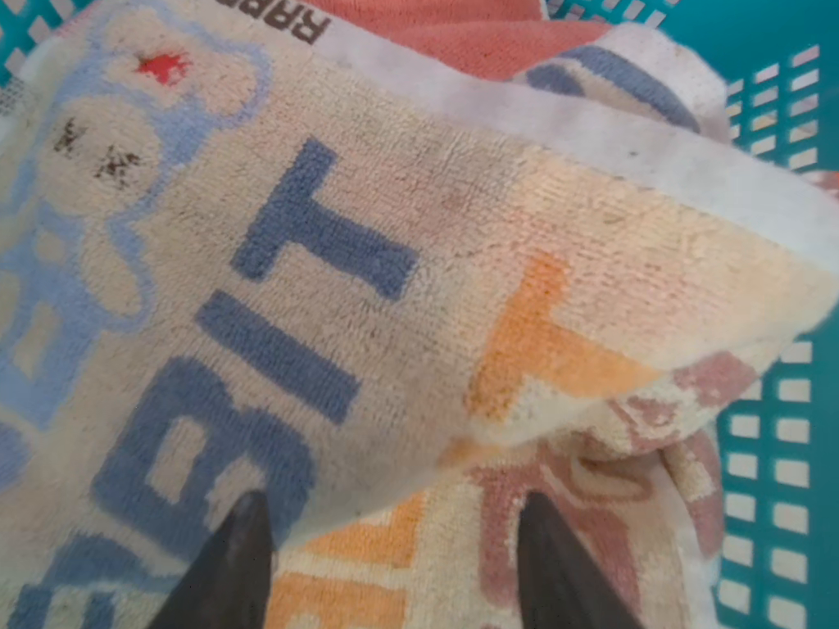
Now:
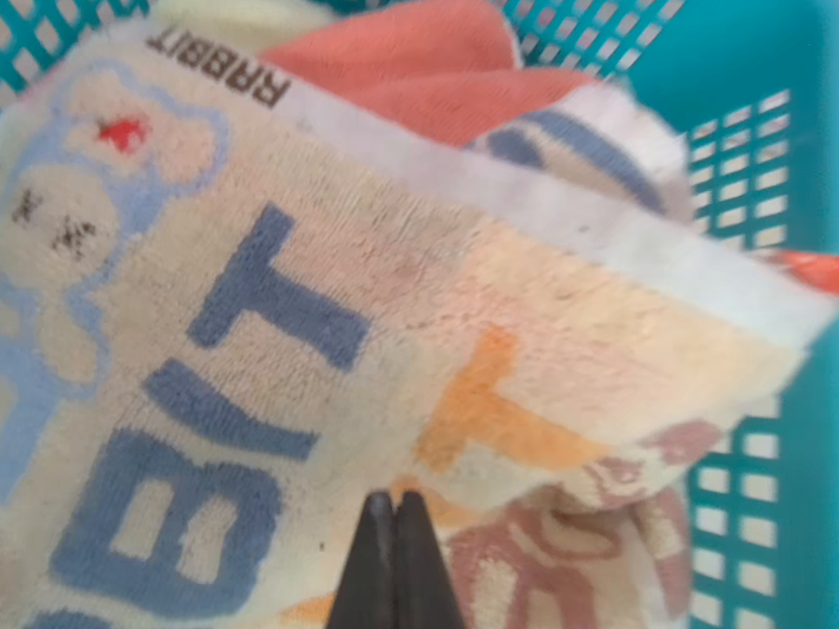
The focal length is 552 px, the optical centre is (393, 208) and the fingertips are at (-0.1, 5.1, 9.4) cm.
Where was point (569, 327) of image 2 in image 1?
[620, 251]
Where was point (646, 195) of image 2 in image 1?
[691, 127]
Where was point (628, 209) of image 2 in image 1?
[679, 132]
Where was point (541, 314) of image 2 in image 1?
[591, 239]
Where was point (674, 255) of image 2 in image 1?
[726, 176]
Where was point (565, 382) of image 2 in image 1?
[619, 305]
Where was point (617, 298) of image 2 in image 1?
[668, 221]
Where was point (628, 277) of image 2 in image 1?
[679, 201]
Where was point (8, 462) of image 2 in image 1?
[49, 388]
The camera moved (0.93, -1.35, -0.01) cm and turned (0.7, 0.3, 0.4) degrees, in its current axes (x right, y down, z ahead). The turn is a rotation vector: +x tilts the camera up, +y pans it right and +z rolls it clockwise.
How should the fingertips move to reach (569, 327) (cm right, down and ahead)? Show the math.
In image 1: (620, 251)
Lens distortion: small
Without the rotation = (620, 251) rotated by (-0.7, -0.3, -0.4) degrees = (617, 256)
Disparity in y = 256 − 327 = -71 px
Pixels from centre = 256 − 208 = 48 px
Depth = (focal length × move down − pixels from centre × move ahead) / disparity = (552 × (-1.35) − 48 × (-0.01)) / (-71) = (-745.2 − (-0.48)) / (-71) = -744.72 / (-71) = 10.5 cm
Right of the camera ≈ 3.4 cm
Down from the camera ≈ 2.1 cm
From the fingertips = (right, down, depth) − fingertips = (3.4, 2.1, 10.5) − (-0.1, 5.1, 9.4) = (3.5, -3.0, 1.1) cm
Between the fingers? no
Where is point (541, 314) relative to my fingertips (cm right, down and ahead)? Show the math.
In image 1: (591, 239)
Lens distortion: small
Without the rotation = (591, 239) rotated by (-0.7, -0.3, -0.4) degrees = (588, 244)
Disparity in y = 244 − 314 = -70 px
Pixels from centre = 244 − 208 = 36 px
Depth = (focal length × move down − pixels from centre × move ahead) / disparity = (552 × (-1.35) − 36 × (-0.01)) / (-70) = (-745.2 − (-0.36)) / (-70) = -744.84 / (-70) = 10.6 cm
Right of the camera = (x − centre x) × depth / focal length = (541 − 393) × 10.6 / 552 = 2.8 cm
Down from the camera = (y − centre y) × depth / focal length = (314 − 208) × 10.6 / 552 = 2.0 cm
From the fingertips = (right, down, depth) − fingertips = (2.8, 2.0, 10.6) − (-0.1, 5.1, 9.4) = (2.9, -3.1, 1.2) cm
Between the fingers? no
